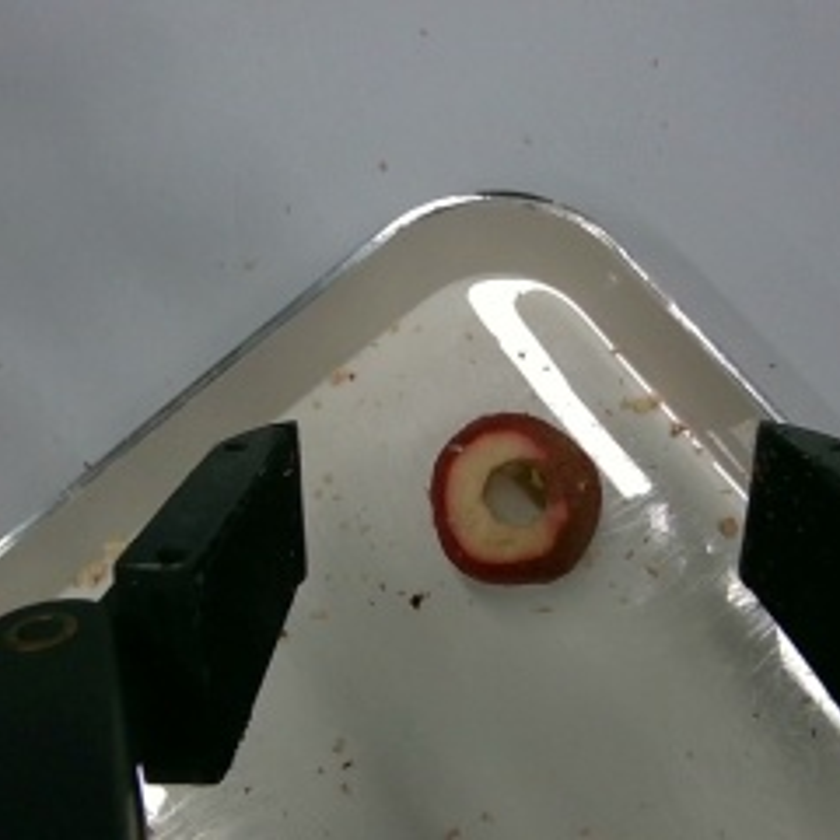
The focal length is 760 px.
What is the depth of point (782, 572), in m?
0.089
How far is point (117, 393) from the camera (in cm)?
15.9
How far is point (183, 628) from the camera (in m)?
0.066
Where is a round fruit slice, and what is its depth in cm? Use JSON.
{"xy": [516, 491], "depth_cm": 12.6}
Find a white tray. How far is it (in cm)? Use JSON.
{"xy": [596, 705], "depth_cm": 13.2}
